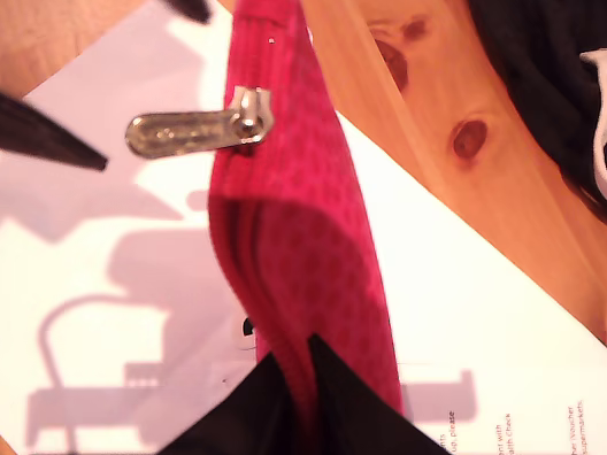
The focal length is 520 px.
the zipper located at (263, 32) distance to camera = 11.5 cm.
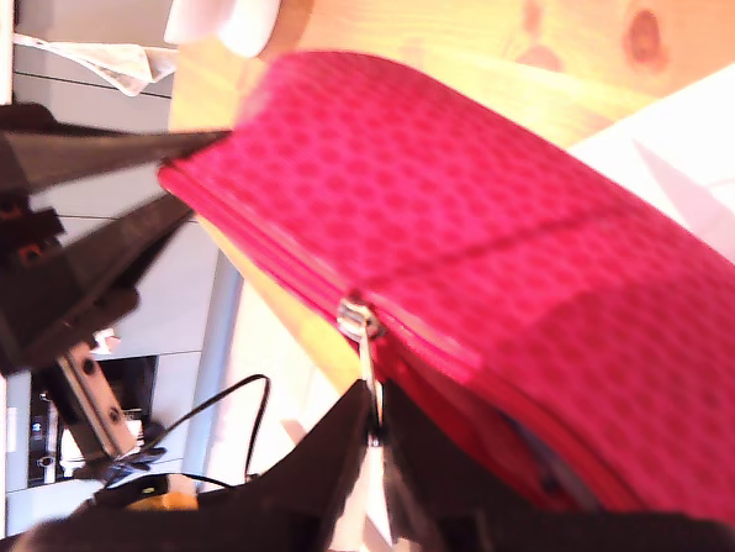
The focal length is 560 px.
the point at (22, 153) distance to camera = 16.0 cm.
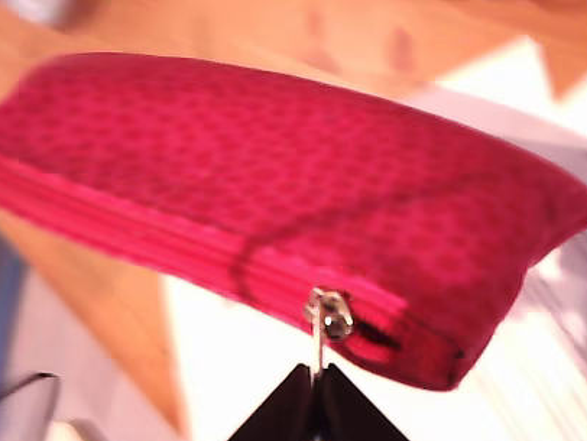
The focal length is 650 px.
the zipper located at (125, 221) distance to camera = 17.5 cm.
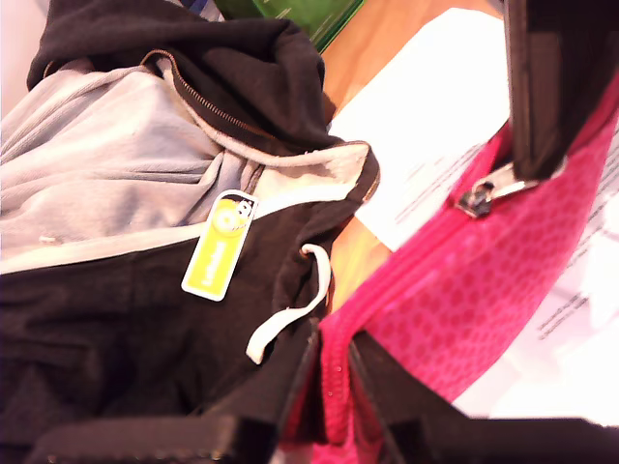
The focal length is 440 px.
the point at (359, 118) distance to camera = 41.8 cm.
